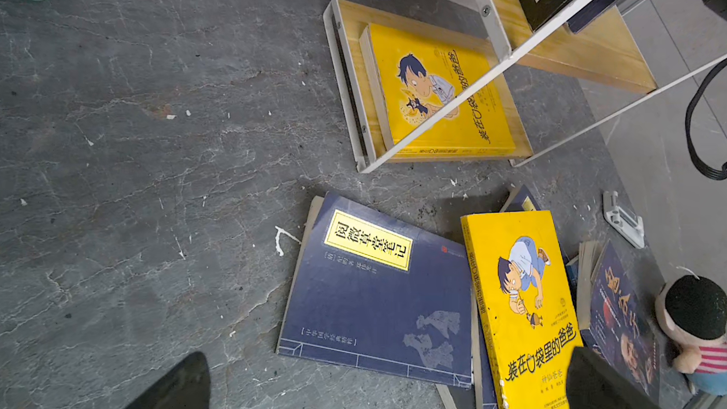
Going by the photo, to move the yellow book at 525,302 to where the navy book at 381,287 is, would you go right or left?
a) left b) right
a
With a forward move of 47 centimetres, do the fingertips end up beyond where they'd be level with the yellow book at 525,302?
a) Yes b) No
a
